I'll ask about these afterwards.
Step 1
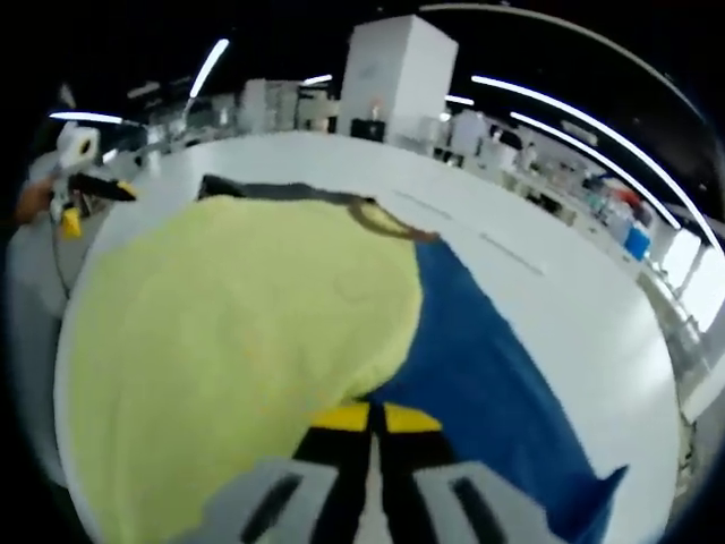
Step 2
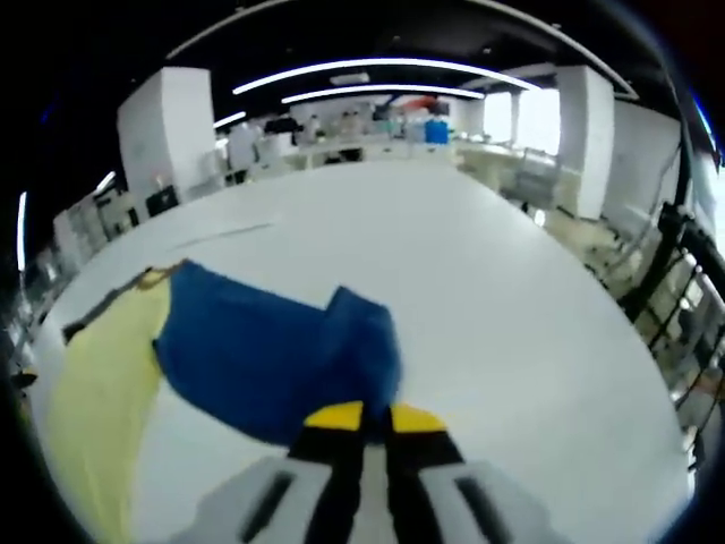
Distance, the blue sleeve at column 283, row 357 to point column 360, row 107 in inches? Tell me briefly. Close to 244in.
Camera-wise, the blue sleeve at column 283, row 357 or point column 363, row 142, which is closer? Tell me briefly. The blue sleeve at column 283, row 357 is the nearer one.
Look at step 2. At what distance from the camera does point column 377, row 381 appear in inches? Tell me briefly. 5in from the camera.
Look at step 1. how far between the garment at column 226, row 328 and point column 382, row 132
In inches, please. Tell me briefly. Roughly 111in.
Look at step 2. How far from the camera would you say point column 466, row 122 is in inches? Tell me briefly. It's roughly 167in from the lens.
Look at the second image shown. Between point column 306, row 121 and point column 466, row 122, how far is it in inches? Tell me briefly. Roughly 149in in a straight line.
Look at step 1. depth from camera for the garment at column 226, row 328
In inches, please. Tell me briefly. 5in or so.
